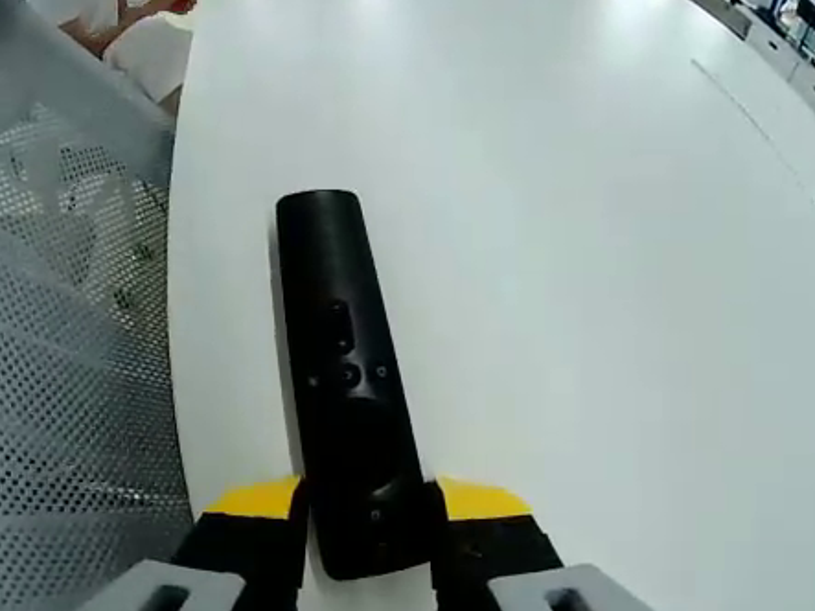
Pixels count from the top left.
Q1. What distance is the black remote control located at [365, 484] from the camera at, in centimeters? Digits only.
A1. 10.9

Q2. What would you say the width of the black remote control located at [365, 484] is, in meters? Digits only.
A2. 0.035

